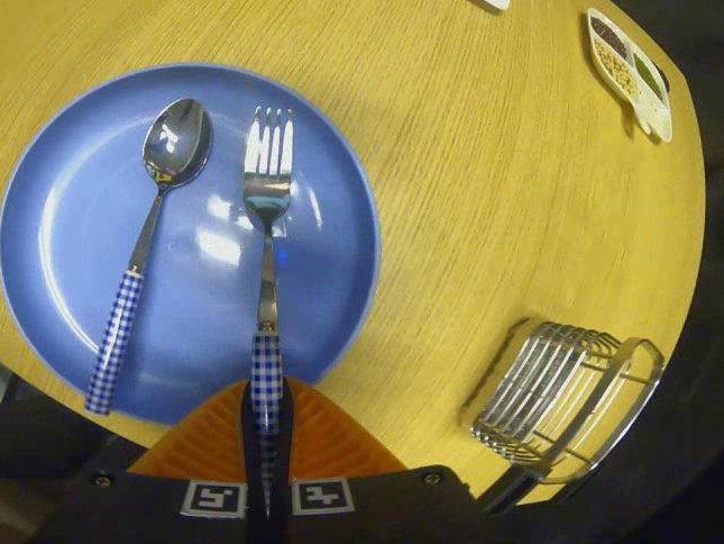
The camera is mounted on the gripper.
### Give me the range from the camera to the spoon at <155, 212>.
roughly 16 centimeters

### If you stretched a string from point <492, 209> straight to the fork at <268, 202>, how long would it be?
roughly 15 centimeters

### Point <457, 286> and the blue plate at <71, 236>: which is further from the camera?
point <457, 286>

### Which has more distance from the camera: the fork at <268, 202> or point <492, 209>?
point <492, 209>

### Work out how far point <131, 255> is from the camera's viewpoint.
roughly 16 centimeters

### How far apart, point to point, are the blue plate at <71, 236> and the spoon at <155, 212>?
roughly 5 centimeters

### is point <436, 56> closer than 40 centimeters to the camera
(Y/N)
Y

